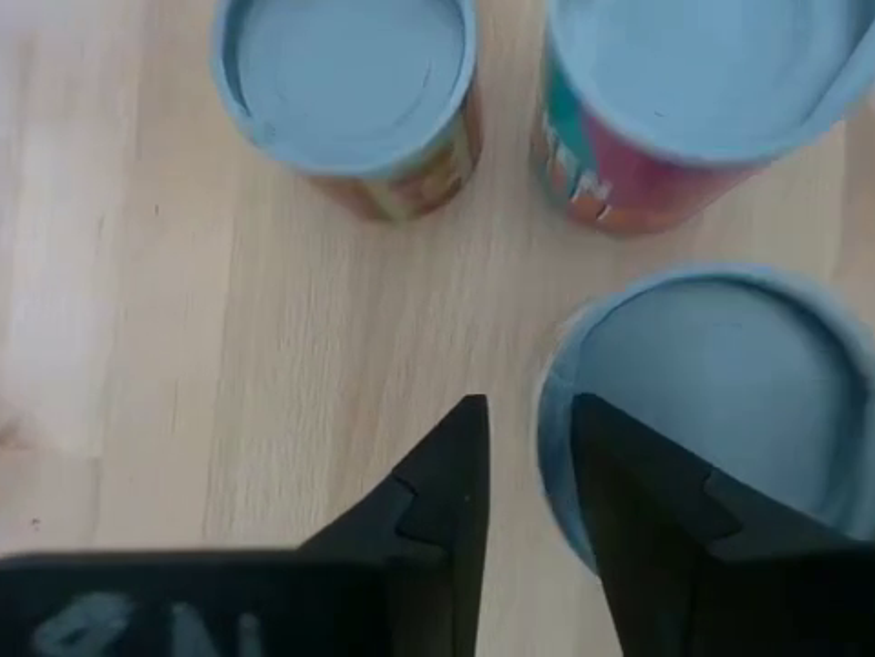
1. What's the forward offset of the placed can at (343, 73) from the fingertips along the tool axis (millimetres)? Number only.
61
2. is the placed can at (343, 73) left of the jaws
True or false?
True.
3. How much higher or lower than the tool line is the placed can at (343, 73), as seen by the wrist camera (millimetres)? Number only. Count down as positive.
-64
